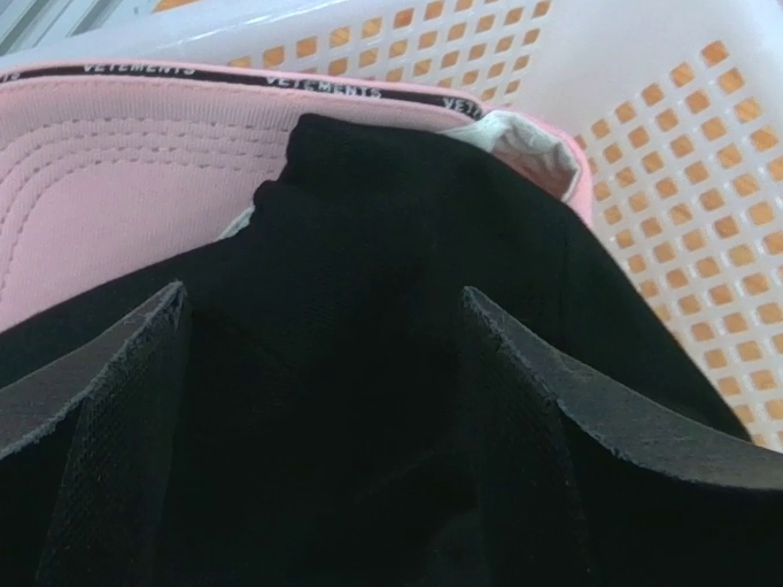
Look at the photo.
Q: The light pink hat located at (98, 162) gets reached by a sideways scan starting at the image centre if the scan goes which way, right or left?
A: left
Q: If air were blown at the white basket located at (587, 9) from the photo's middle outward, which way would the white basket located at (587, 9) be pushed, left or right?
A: right
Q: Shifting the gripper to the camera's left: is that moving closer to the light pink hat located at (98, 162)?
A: yes
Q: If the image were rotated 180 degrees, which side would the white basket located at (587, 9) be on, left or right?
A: left
